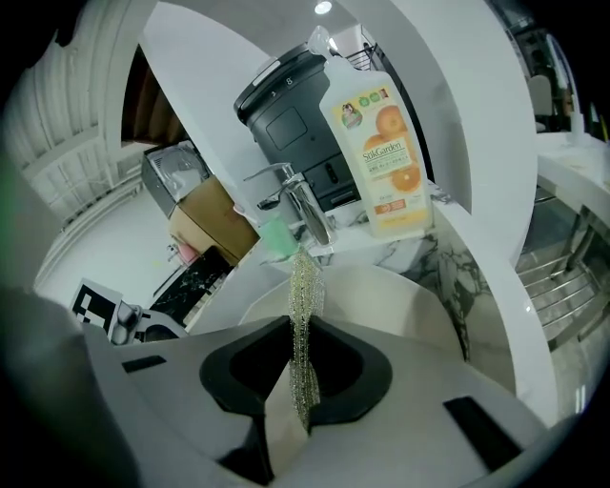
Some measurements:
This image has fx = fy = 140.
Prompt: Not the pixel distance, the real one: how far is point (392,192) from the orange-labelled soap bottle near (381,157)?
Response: 47 mm

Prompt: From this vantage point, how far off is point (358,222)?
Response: 292 mm

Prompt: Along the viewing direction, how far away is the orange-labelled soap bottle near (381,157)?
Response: 150 mm

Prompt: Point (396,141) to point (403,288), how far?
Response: 202 mm

